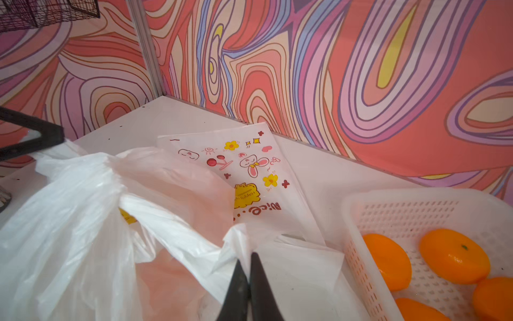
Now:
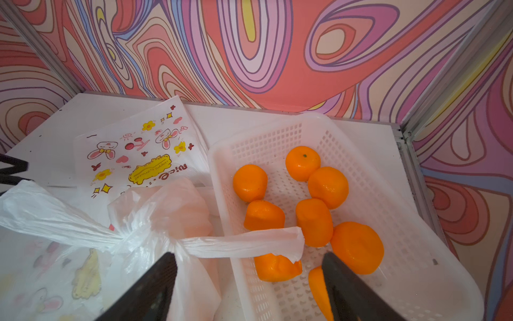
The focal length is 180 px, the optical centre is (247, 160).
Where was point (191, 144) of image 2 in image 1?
[287, 182]
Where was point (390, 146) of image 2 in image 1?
out of view
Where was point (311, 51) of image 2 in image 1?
[459, 114]
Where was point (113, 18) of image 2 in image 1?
[230, 36]
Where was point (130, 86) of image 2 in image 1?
[213, 101]
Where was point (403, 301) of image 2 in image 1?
out of view
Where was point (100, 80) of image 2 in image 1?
[185, 89]
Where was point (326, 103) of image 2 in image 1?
[451, 176]
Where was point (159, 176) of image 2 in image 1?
[249, 210]
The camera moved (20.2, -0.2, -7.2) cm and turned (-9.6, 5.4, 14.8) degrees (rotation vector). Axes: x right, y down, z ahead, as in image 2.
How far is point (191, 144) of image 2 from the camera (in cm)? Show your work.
Match in image 1: (287, 182)
Lens distortion: small
With the camera's turn undone = (287, 182) rotated by (9.6, -5.4, -14.8) degrees = (270, 143)
Disparity in x = 270 − 191 = 79 px
Pixels from centre = 270 − 247 = 23 px
Depth = (focal length × move right − pixels from centre × move ahead) ÷ disparity = (180 × 20.2 − 23 × (-7.2)) ÷ 79 = (3636 − (-165.6)) ÷ 79 = 3801.6 ÷ 79 = 48.1 cm
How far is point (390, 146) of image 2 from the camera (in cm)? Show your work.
Match in image 1: out of view, so can't triangulate
Estimated depth ≈ 46.5 cm
